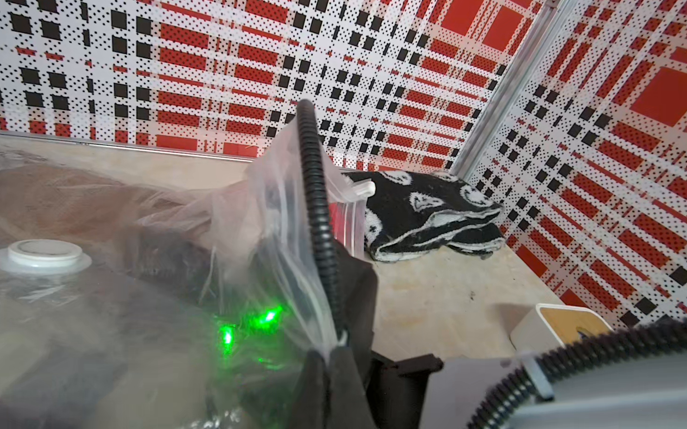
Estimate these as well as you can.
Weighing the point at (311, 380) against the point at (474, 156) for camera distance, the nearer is the point at (311, 380).
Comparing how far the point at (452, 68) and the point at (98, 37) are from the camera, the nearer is the point at (98, 37).
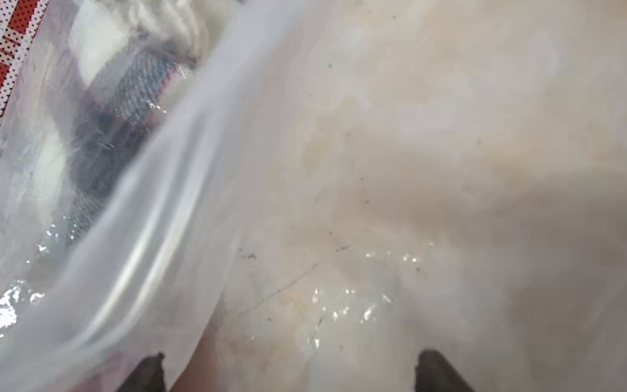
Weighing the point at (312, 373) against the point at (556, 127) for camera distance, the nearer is the point at (556, 127).
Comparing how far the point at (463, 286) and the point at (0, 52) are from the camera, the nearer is the point at (463, 286).
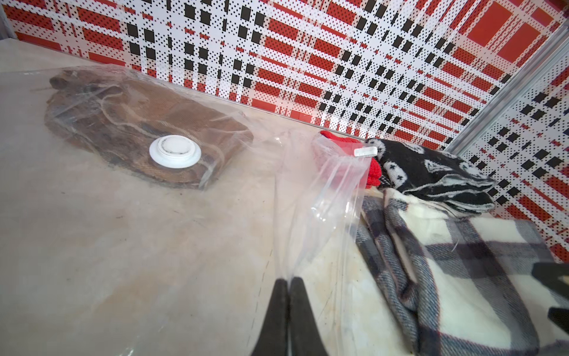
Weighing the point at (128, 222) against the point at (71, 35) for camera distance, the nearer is the point at (128, 222).
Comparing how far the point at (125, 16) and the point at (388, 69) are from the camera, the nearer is the point at (125, 16).
